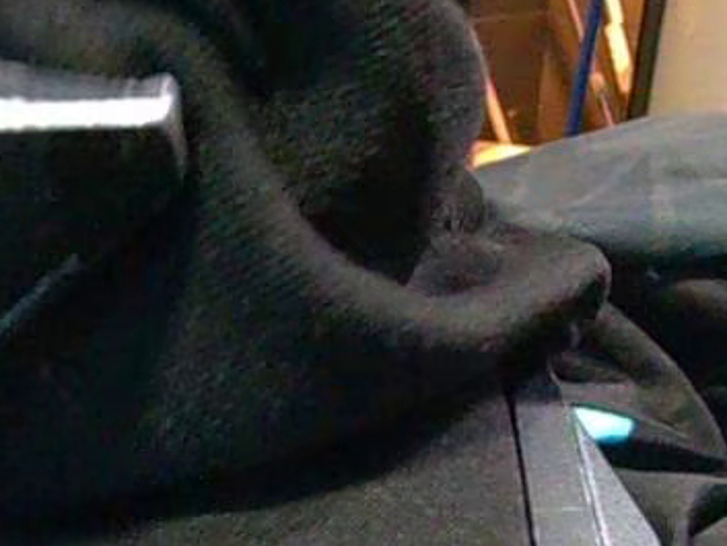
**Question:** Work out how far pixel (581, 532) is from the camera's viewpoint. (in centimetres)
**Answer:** Approximately 7.6 centimetres.

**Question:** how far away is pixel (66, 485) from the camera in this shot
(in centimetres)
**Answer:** Approximately 7.1 centimetres.

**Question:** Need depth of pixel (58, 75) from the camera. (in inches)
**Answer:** Approximately 2.4 inches.

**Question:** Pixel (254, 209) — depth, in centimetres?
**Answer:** Approximately 6.4 centimetres.

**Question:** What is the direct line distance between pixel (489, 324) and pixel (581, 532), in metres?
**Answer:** Approximately 0.021 metres.

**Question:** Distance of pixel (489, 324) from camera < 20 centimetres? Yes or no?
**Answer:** Yes.

